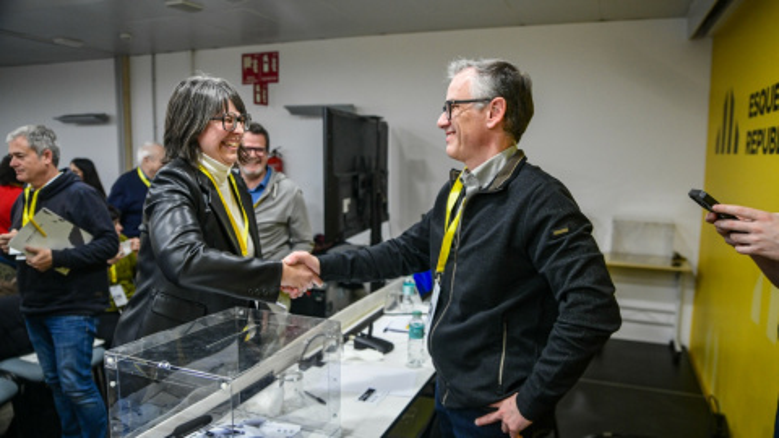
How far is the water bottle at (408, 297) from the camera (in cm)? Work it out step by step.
Opposite edges: (410, 277), (408, 312)
True span ≈ 17.5 cm
Span in pixels = √((410 - 408)² + (312 - 277)²) = 35 px
Focal length ≈ 530 px
Distance = focal length · true span / span in pixels = 530 · 17.5 / 35 = 265.0 cm
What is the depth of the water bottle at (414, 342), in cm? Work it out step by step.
Opposite edges: (417, 310), (416, 368)
True span ≈ 21.1 cm
Span in pixels = √((417 - 416)² + (368 - 310)²) = 58 px
Distance = focal length · true span / span in pixels = 530 · 21.1 / 58 = 192.8 cm
